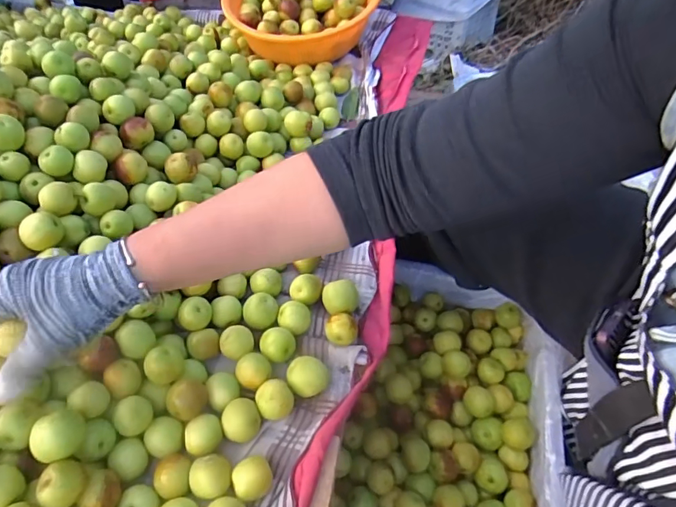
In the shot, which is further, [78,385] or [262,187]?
[78,385]

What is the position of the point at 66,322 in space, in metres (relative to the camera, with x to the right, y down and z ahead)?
(-0.175, 0.044, 0.293)

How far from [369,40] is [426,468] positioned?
26.67 inches

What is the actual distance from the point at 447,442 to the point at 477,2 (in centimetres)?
137.2

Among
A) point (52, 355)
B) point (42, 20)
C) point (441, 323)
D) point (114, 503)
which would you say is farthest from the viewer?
point (42, 20)

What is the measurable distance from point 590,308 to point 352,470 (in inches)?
12.30

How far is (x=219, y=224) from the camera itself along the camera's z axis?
31.0cm

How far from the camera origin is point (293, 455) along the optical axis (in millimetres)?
404

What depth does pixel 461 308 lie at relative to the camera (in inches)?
27.22

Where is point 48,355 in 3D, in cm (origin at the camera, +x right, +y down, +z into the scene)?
(-18.8, 6.5, 29.5)

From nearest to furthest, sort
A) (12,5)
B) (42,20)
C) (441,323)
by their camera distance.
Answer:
1. (441,323)
2. (42,20)
3. (12,5)

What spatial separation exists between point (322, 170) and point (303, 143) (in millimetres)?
334

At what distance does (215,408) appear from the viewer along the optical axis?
415 mm

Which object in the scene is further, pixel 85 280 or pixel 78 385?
pixel 78 385

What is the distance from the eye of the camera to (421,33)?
0.80m

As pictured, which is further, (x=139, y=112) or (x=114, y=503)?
(x=139, y=112)

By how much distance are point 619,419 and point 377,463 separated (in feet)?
0.82

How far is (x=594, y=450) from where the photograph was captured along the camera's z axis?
440 mm

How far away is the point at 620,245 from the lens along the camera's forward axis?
0.45m

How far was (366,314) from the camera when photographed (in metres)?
0.49

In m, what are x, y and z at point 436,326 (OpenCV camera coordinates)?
(0.134, 0.099, 0.655)

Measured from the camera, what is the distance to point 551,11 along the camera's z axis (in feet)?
5.66

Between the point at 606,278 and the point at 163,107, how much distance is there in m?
0.52
